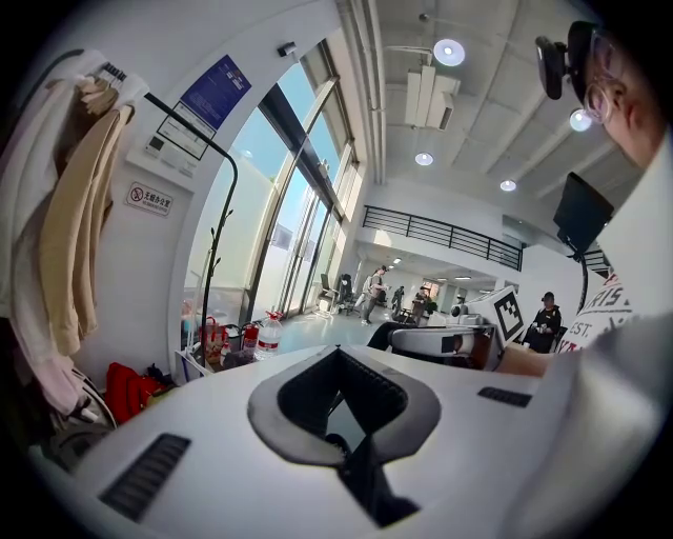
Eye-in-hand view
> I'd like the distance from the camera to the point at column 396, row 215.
5.143 m
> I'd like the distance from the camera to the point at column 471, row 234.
4.558 m
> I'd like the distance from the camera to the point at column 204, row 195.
0.747 m
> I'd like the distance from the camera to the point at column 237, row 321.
1.742 m
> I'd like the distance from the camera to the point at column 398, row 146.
4.370 m
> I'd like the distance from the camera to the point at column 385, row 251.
5.361 m
